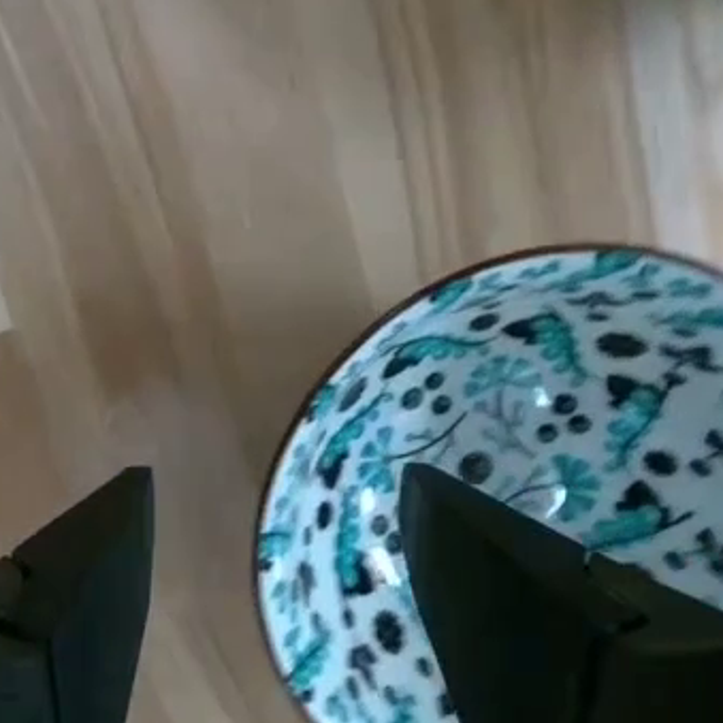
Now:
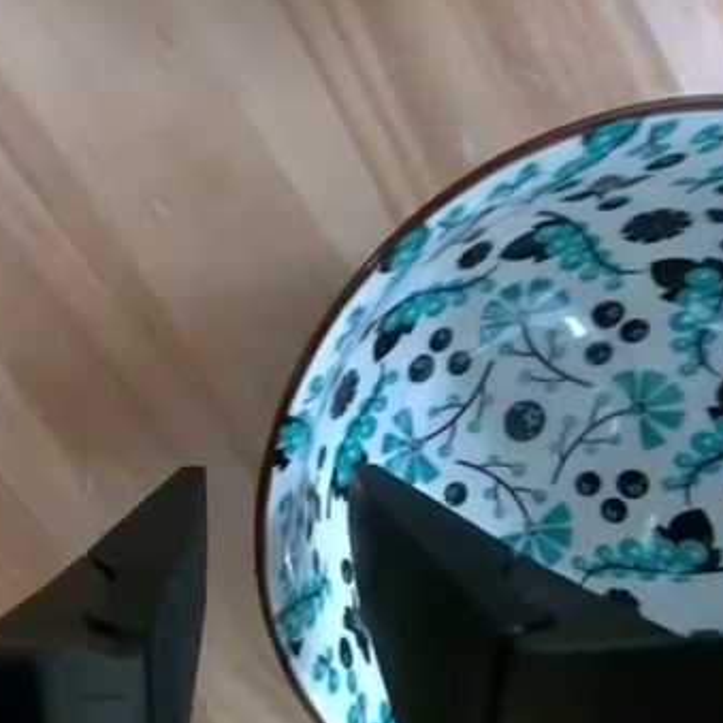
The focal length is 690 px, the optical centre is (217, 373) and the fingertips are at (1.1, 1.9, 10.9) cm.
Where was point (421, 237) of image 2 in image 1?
[465, 286]
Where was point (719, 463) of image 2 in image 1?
[613, 542]
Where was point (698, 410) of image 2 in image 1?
[607, 501]
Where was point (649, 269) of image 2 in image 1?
[605, 379]
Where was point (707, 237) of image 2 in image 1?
[655, 366]
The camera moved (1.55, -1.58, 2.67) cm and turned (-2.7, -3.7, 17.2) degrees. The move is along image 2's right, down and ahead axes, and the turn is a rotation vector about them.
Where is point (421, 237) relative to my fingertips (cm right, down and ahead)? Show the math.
In image 1: (465, 286)
Lens distortion: small
Corrected for the turn = (465, 286) rotated by (2.7, 3.7, -17.2) degrees = (475, 172)
Parallax in y = 172 - 237 = -65 px
Pixels from centre = 172 - 373 = -201 px
Depth = (focal length * move down - pixels from centre * move ahead) / parallax = (690 * (-1.58) - (-201) * 2.67) / (-65) = (-1090.2 - (-536.67)) / (-65) = -553.53 / (-65) = 8.5 cm
Right of the camera = (x - centre x) * depth / focal length = (421 - 217) * 8.5 / 690 = 2.5 cm
Down from the camera = (y - centre y) * depth / focal length = (237 - 373) * 8.5 / 690 = -1.7 cm
Offset = (right, down, depth) - fingertips = (2.5, -1.7, 8.5) - (1.1, 1.9, 10.9) = (1.4, -3.6, -2.4) cm
Is that point where the fingertips would close? no
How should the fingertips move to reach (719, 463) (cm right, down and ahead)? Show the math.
In image 1: (613, 542)
Lens distortion: small
Corrected for the turn = (613, 542) rotated by (2.7, 3.7, -17.2) degrees = (700, 379)
Parallax in y = 379 - 463 = -84 px
Pixels from centre = 379 - 373 = 6 px
Depth = (focal length * move down - pixels from centre * move ahead) / parallax = (690 * (-1.58) - 6 * 2.67) / (-84) = (-1090.2 - 16.02) / (-84) = -1106.22 / (-84) = 13.2 cm
Right of the camera = (x - centre x) * depth / focal length = (719 - 217) * 13.2 / 690 = 9.6 cm
Down from the camera = (y - centre y) * depth / focal length = (463 - 373) * 13.2 / 690 = 1.7 cm
Offset = (right, down, depth) - fingertips = (9.6, 1.7, 13.2) - (1.1, 1.9, 10.9) = (8.5, -0.2, 2.3) cm
Is that point where the fingertips would close? no
